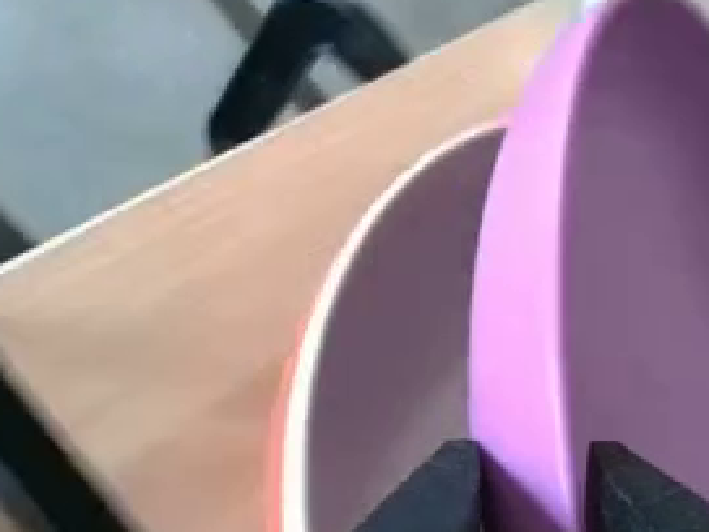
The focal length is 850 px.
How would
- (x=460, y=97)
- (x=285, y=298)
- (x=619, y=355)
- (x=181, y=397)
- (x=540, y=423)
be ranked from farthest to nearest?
(x=460, y=97) > (x=285, y=298) > (x=181, y=397) > (x=619, y=355) > (x=540, y=423)

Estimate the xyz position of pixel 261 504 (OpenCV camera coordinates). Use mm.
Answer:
(-19, 51, 182)

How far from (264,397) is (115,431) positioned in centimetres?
3.3

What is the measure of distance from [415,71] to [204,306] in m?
0.105

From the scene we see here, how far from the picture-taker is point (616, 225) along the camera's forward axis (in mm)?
164

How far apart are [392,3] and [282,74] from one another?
4.854 ft

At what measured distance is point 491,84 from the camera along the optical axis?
0.270m

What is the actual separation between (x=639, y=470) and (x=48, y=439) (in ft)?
0.302

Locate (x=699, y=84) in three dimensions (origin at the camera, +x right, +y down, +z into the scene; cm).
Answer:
(7.2, -3.8, 17.2)

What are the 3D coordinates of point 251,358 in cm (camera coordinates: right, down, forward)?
(-2.3, 2.1, 19.6)

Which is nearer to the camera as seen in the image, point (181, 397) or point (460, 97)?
point (181, 397)

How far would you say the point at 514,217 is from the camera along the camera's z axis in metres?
0.111

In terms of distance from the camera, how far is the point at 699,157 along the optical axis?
180mm

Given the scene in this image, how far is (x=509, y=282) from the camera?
0.106 meters

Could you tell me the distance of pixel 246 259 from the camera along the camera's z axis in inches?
8.14

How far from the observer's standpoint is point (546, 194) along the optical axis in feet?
0.353

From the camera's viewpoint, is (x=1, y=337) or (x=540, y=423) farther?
(x=1, y=337)

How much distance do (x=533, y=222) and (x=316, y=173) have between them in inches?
4.89

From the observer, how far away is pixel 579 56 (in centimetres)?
12.2

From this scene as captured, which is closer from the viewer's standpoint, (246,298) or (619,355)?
(619,355)

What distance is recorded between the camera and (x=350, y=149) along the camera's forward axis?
9.22 inches

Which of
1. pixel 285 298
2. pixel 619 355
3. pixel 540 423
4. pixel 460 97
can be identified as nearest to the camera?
pixel 540 423

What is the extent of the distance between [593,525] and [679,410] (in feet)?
0.295
